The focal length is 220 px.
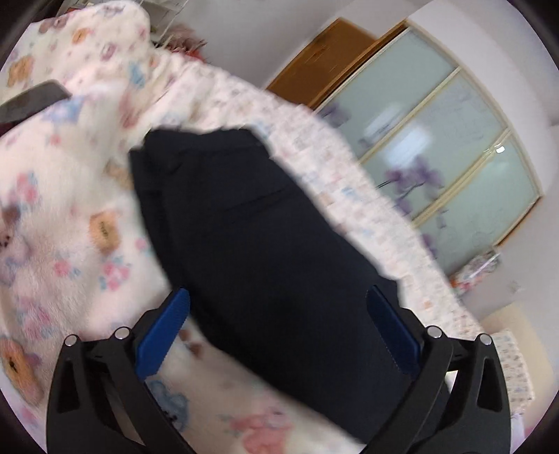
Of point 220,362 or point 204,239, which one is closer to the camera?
point 220,362

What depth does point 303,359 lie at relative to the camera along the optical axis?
117mm

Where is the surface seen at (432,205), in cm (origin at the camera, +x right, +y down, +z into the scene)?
(152.0, -23.4, 173.8)

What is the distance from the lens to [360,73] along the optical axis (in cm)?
164.6

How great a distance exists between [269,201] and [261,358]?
11.9 centimetres

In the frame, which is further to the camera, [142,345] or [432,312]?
[432,312]

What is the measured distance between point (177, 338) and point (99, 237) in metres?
0.067

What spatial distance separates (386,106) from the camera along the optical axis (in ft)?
5.440

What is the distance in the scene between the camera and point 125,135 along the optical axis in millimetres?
133

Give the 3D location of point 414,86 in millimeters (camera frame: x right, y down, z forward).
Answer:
(1338, -1407, 1448)

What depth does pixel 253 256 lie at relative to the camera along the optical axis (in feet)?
0.459

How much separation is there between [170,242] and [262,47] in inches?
106.28

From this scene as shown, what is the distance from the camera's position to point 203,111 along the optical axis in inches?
9.61

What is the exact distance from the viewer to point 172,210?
0.408 ft

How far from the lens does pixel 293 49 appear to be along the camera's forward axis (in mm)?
2107

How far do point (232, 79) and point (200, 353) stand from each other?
0.476m

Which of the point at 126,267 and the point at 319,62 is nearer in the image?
the point at 126,267

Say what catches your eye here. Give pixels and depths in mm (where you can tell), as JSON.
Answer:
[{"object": "wardrobe", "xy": [437, 157], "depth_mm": 1583}, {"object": "white fleece blanket", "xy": [70, 217]}]
